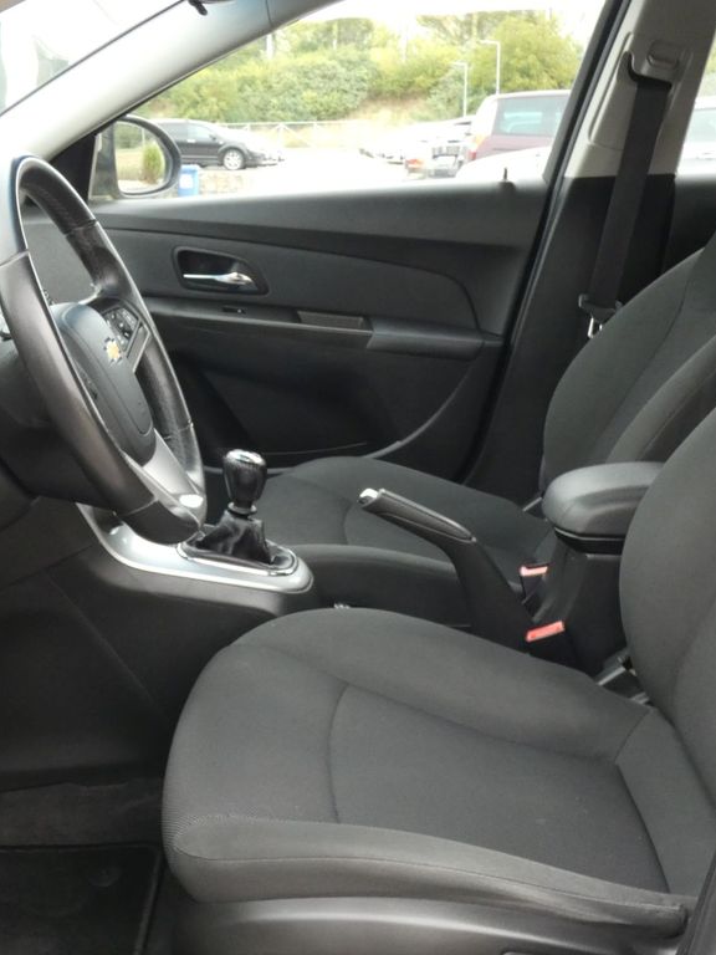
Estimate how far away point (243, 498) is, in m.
1.494
